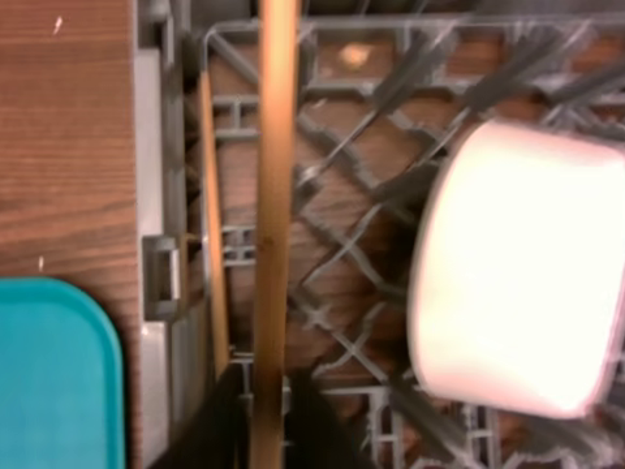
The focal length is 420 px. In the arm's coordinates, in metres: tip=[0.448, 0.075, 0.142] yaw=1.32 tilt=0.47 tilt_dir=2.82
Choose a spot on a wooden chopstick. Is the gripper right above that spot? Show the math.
Wooden chopstick: pixel (274, 196)
Spot straight below the gripper: (263, 387)
Error right in the picture ~ 0.002 m
Error up in the picture ~ 0.042 m
Picture right, in the arm's axes = (cos(yaw), sin(yaw)) = (cos(1.32), sin(1.32)) = (0.248, 0.969)
Picture up, in the arm's axes = (-sin(yaw), cos(yaw)) = (-0.969, 0.248)
Move = error right * picture right + error up * picture up = 0.002 * (0.248, 0.969) + 0.042 * (-0.969, 0.248) = (-0.040, 0.012) m
Target = tip + move = (0.448, 0.075) + (-0.040, 0.012) = (0.408, 0.087) m
Length of the move = sqrt((-0.040)**2 + 0.012**2) = 0.042 m
Lined up (within 0.02 m)? 0.042 >= 0.02, so no
